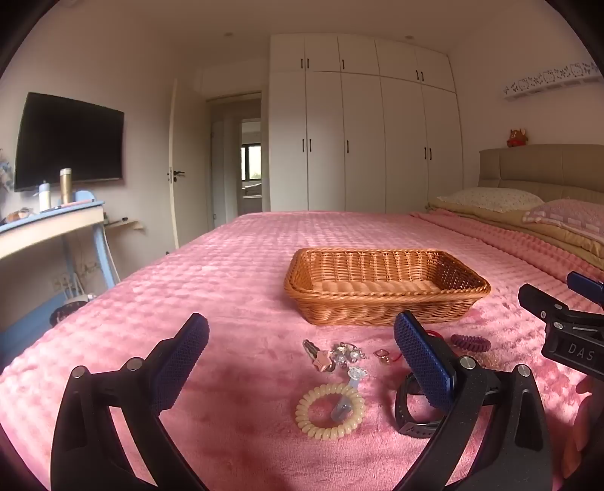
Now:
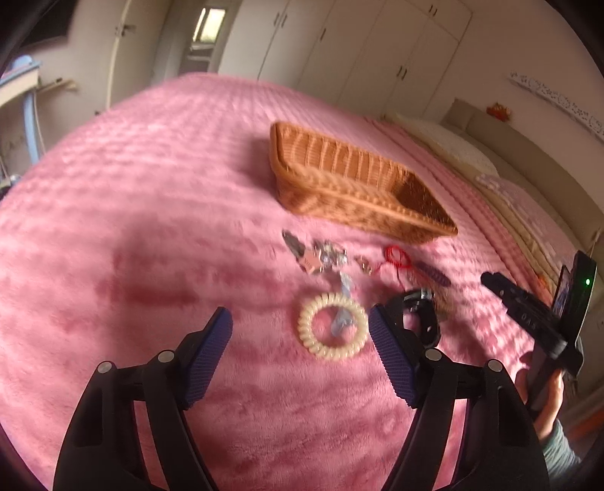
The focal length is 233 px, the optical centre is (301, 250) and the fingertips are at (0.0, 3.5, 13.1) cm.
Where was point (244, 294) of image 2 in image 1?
[257, 388]
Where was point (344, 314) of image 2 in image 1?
[343, 400]
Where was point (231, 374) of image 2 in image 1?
[227, 438]
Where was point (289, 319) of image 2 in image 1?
[290, 406]
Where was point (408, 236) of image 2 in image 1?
[440, 315]
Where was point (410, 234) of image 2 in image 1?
[440, 312]
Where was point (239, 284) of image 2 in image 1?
[255, 381]
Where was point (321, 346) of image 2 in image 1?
[312, 427]
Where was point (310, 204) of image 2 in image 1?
[326, 314]
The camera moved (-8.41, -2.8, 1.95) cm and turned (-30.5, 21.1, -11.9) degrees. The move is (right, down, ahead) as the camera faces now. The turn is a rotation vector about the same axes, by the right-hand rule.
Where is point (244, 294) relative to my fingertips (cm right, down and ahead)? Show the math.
In image 1: (257, 388)
Lens distortion: too large to triangulate
Depth by eye: about 17.0 cm
Right of the camera: about -4.3 cm
Down from the camera: about 3.3 cm
Offset = (right, down, depth) - fingertips = (-4.3, 3.3, 17.0) - (0.0, 3.5, 13.1) = (-4.3, -0.2, 3.9) cm
If I closed now, would that point be between the fingertips? no
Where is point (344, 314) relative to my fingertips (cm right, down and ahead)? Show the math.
In image 1: (343, 400)
Lens distortion: significant, but it mostly cancels in the depth
Corrected for the turn = (343, 400) rotated by (30.5, -21.1, 11.9) degrees = (239, 256)
Shift in x = 239 - 344 = -105 px
Pixels from centre = 239 - 301 = -62 px
Depth = (focal length * move right - pixels from centre * move ahead) / shift = (233 * (-8.41) - (-62) * 1.95) / (-105) = (-1959.53 - (-120.9)) / (-105) = -1838.63 / (-105) = 17.5 cm
Right of the camera: about 3.3 cm
Down from the camera: about 5.0 cm
Offset = (right, down, depth) - fingertips = (3.3, 5.0, 17.5) - (0.0, 3.5, 13.1) = (3.3, 1.5, 4.4) cm
If I closed now, would that point be between the fingertips? no
